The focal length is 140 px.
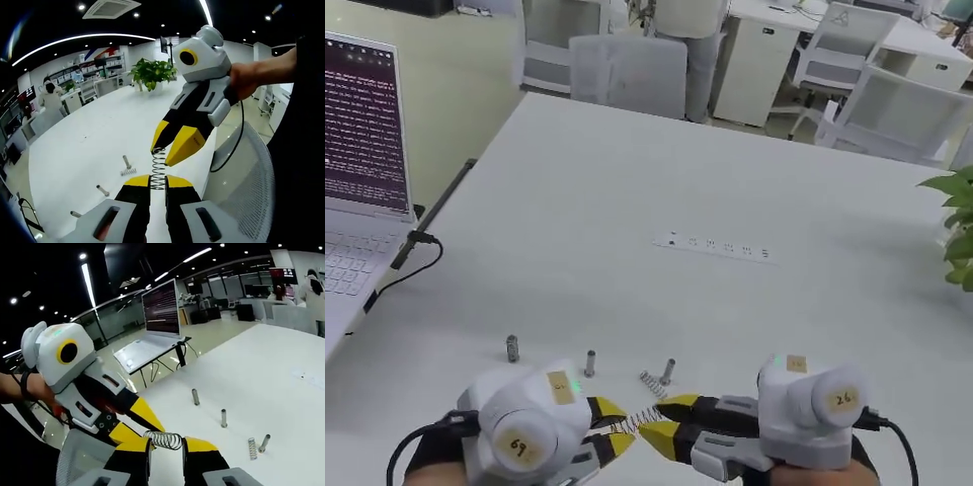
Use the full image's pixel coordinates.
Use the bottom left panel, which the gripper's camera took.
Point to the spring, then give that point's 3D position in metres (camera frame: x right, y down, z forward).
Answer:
[165, 440], at (0.003, 0.071, 0.115)

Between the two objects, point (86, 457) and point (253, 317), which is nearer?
point (86, 457)

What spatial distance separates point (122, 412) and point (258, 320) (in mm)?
4724

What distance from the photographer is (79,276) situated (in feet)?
9.773

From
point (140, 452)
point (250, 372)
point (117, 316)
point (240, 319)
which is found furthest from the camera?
point (117, 316)

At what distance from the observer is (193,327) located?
466.4 cm

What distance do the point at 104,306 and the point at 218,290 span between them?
474.2 centimetres

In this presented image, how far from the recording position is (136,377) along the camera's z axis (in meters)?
2.631

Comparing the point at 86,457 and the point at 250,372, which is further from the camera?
the point at 250,372

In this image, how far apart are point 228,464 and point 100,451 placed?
291 millimetres

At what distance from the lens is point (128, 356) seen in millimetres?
608

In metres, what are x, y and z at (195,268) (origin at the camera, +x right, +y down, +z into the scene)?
(1.344, -4.148, 4.701)

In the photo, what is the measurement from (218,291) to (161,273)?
8.042 ft

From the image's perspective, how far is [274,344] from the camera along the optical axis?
1.825ft

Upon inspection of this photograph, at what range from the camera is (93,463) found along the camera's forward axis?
21.2 centimetres

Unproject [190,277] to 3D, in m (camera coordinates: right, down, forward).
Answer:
(1.168, -3.781, 4.977)

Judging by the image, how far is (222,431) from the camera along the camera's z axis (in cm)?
28.5

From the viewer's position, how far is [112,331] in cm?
567.4
